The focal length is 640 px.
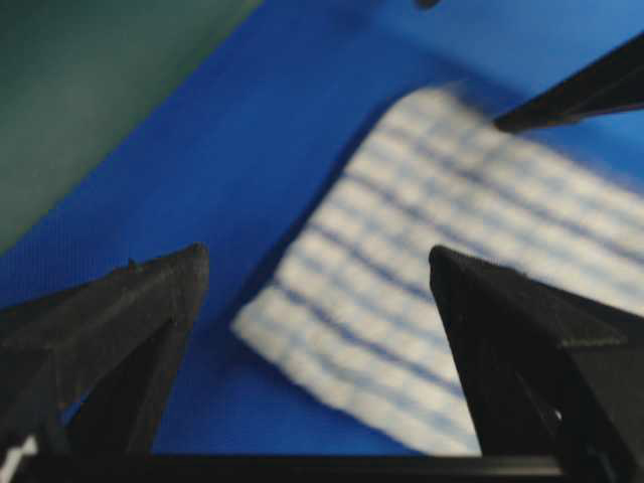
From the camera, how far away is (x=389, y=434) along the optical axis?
0.659 ft

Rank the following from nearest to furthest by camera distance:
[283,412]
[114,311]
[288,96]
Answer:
1. [114,311]
2. [283,412]
3. [288,96]

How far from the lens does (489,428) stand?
12.6 centimetres

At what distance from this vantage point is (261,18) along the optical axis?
0.922ft

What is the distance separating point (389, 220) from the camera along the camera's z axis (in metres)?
0.23

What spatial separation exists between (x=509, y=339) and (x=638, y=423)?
2.6cm

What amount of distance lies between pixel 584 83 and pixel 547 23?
0.276 ft

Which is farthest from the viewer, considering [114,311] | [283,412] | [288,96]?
[288,96]

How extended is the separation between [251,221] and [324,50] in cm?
8.7

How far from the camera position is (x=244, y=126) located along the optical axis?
25.5cm

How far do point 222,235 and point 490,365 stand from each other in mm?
124

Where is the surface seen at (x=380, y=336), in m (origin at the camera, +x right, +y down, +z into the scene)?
(0.023, 0.033, 0.214)

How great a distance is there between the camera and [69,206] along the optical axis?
9.44 inches

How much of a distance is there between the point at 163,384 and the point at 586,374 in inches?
3.42

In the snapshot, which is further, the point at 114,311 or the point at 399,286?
the point at 399,286

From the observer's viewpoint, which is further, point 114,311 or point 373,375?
point 373,375

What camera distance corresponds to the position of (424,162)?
244 millimetres

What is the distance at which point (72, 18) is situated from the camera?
26.2 cm

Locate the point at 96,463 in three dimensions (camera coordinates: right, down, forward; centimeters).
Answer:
(-3.0, 3.2, 8.9)

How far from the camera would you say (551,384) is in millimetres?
94

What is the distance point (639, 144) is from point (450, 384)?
5.00 inches

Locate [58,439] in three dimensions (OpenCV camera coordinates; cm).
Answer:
(-3.6, 2.9, 9.2)

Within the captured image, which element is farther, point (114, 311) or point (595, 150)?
point (595, 150)
